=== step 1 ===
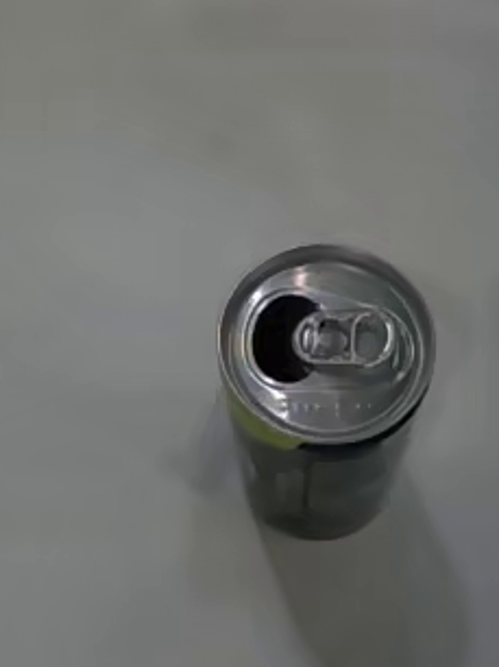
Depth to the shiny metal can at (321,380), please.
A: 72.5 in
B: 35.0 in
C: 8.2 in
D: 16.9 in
C
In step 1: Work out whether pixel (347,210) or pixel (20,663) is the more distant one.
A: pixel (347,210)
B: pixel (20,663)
A
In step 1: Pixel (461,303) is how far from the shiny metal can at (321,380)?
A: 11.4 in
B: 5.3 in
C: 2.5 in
B
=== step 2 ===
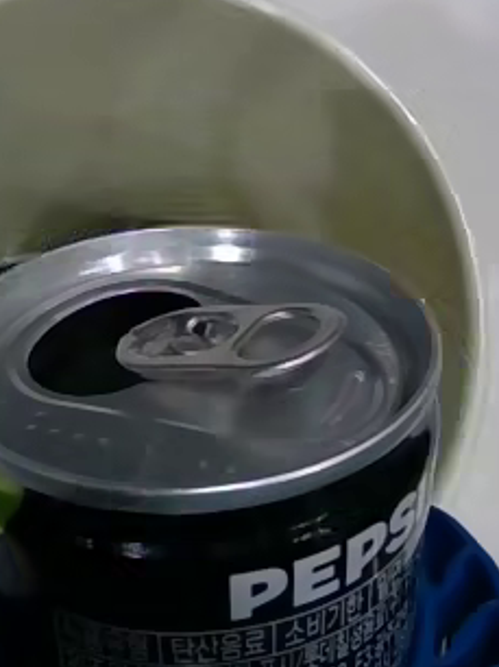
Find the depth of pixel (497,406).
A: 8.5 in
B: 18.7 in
B
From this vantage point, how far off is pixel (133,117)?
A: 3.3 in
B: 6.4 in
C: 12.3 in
C
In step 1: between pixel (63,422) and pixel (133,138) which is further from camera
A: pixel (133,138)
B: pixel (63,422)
A
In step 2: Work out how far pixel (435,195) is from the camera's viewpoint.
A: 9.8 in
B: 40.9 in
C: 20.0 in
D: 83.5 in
A
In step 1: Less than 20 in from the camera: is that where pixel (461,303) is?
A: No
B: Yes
B
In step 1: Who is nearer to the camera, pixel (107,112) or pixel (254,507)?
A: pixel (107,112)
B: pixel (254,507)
B
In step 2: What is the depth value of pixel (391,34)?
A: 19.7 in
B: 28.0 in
A
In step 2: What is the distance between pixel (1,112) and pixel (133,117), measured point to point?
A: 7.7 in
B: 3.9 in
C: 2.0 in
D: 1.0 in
C
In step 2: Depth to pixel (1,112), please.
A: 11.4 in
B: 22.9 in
A
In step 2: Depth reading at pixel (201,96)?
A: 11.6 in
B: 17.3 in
A
